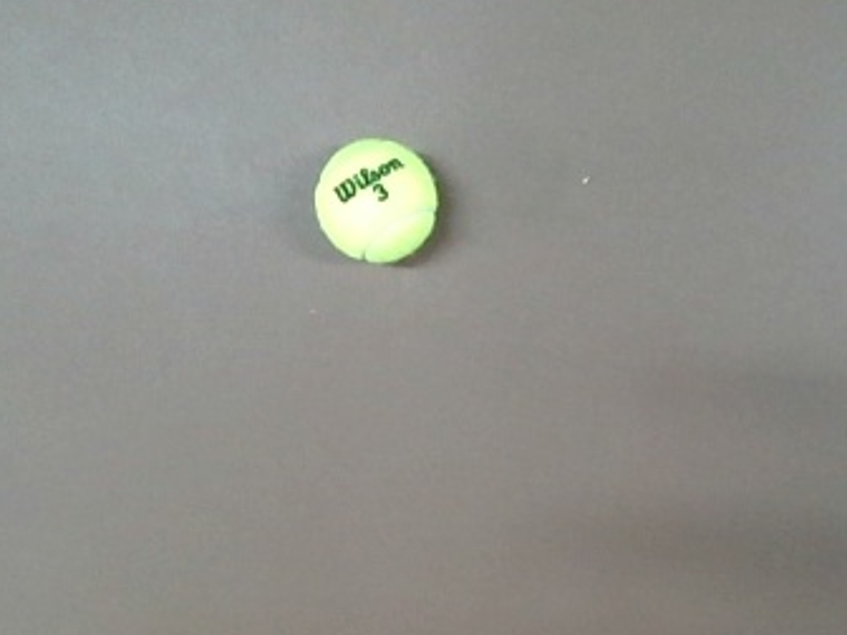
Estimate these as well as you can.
A gripper closing on the tennis ball seen at x=374, y=195 needs an opening of about 2.7 inches.
